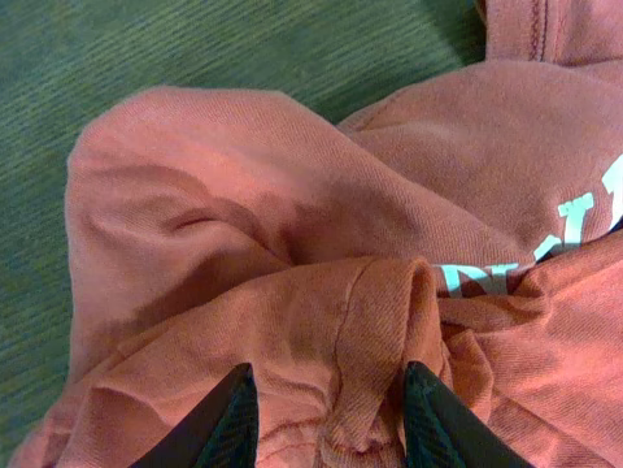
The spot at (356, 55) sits 16 cm from the camera.
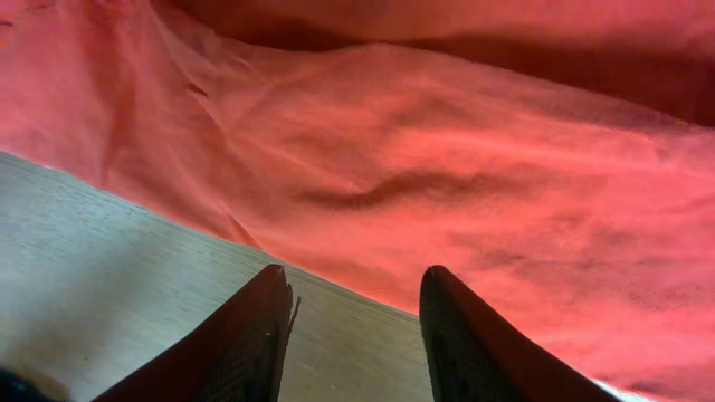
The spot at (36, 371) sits 34 cm from the camera.
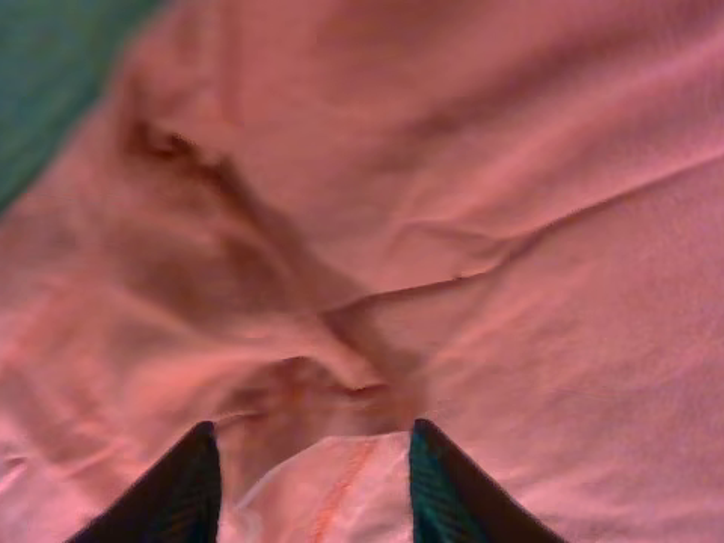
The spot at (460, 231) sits 14 cm from the camera.
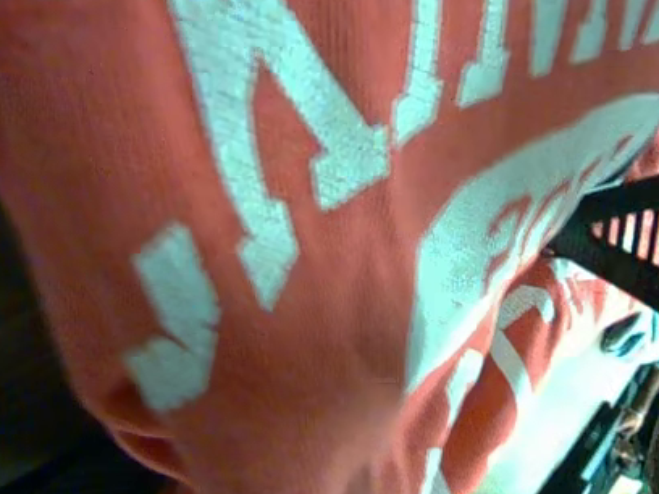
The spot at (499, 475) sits 32 cm from the camera.
